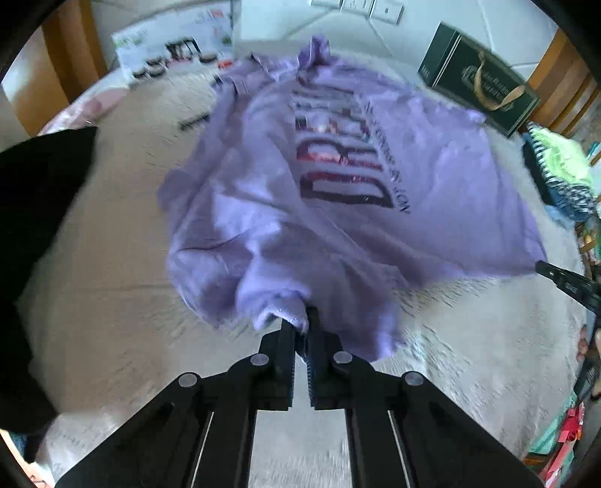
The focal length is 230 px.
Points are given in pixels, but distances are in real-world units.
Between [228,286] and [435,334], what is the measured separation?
0.604 feet

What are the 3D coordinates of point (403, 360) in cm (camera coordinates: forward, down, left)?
(16.7, 8.9, -8.9)

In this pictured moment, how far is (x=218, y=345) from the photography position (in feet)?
0.509

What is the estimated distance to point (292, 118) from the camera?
0.784 ft

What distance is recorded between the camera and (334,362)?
0.248ft

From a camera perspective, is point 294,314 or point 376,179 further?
point 376,179

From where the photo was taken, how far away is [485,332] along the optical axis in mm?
184

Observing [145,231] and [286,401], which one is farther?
[145,231]

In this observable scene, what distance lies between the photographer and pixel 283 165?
0.202 m

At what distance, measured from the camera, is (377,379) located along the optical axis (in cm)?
6.5

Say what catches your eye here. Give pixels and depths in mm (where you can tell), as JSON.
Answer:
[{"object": "white printed carton", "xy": [176, 45]}, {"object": "purple T-shirt", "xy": [338, 180], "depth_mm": 213}, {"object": "cream lace cloth", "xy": [94, 262]}, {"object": "black garment", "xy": [33, 225]}]

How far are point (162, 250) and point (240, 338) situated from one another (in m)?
0.099

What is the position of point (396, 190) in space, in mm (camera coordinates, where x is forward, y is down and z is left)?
(220, -68, -103)

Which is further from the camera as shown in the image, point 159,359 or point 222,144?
point 222,144

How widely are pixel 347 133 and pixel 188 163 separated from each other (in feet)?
0.592

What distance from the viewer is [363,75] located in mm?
304

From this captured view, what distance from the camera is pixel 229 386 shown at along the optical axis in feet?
0.209

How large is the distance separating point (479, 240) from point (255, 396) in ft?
0.954
